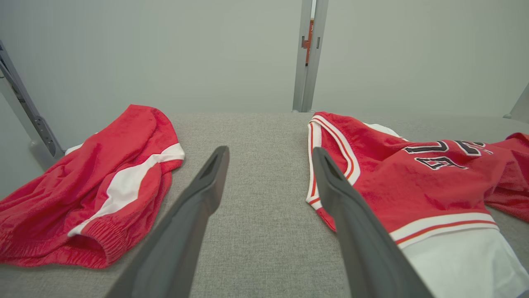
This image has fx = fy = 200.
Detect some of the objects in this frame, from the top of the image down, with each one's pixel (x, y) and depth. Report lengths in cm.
- red sports jersey: [418, 191]; 22.9 cm
- red sports jersey: [102, 198]; 20.9 cm

